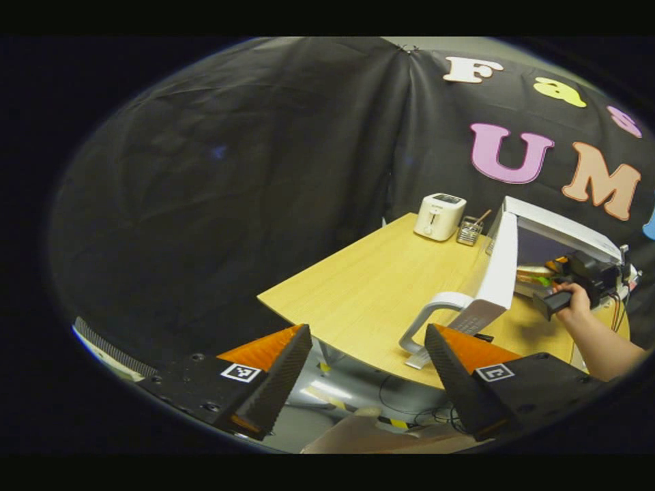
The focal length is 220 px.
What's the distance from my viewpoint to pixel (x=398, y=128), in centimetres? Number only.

75.8

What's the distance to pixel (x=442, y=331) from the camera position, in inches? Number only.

4.5

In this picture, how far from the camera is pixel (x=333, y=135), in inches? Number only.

22.9

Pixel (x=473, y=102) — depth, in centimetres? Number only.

51.4

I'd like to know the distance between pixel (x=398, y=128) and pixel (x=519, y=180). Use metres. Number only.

0.546

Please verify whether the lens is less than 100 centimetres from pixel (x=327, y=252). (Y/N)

Y

